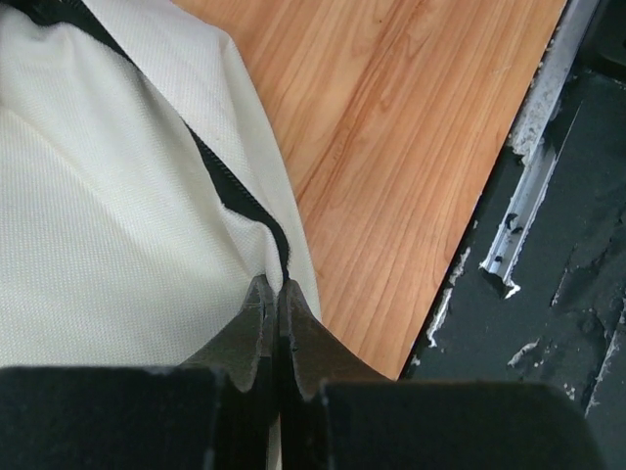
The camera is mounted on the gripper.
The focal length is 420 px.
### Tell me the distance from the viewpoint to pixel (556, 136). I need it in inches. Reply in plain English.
The depth of pixel (556, 136) is 7 in.

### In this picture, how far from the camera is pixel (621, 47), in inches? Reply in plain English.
The distance between the lens and pixel (621, 47) is 7 in.

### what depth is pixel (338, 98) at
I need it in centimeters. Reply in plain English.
Seen from the camera, pixel (338, 98) lies at a depth of 19 cm.

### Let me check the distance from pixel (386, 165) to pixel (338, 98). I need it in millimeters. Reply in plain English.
Straight-line distance, pixel (386, 165) to pixel (338, 98): 38 mm.

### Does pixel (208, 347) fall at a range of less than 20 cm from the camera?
Yes.

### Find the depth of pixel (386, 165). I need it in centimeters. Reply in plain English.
The range from the camera to pixel (386, 165) is 19 cm.

